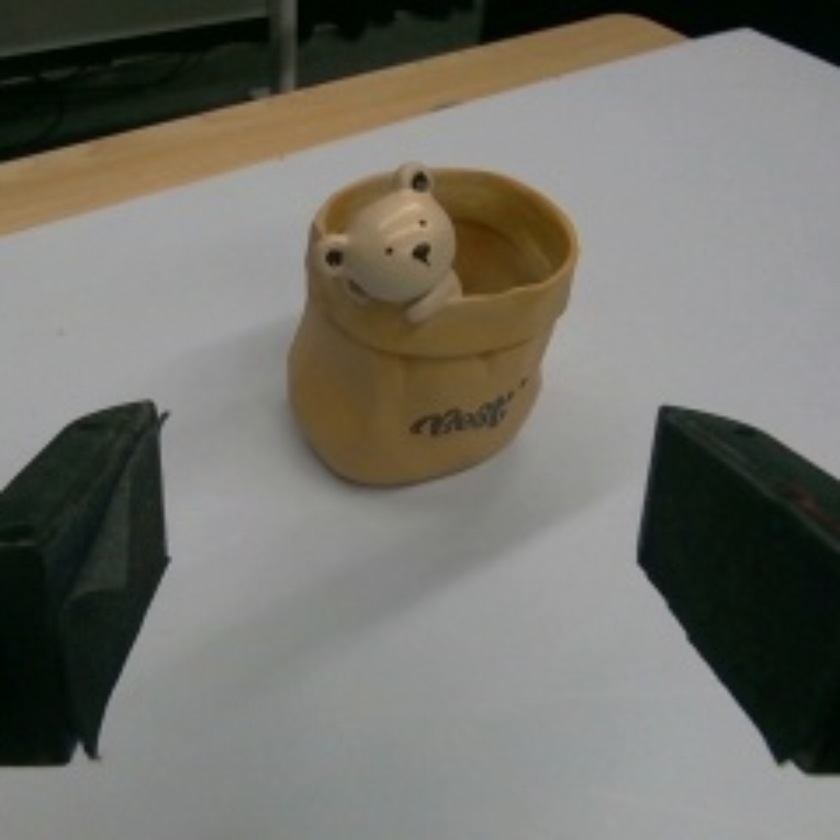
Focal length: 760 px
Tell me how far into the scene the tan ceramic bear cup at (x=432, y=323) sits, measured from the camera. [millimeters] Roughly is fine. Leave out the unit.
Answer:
202
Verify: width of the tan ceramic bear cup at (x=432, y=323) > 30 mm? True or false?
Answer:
True.
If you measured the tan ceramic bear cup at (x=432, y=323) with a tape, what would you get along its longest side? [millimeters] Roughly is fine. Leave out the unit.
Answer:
104
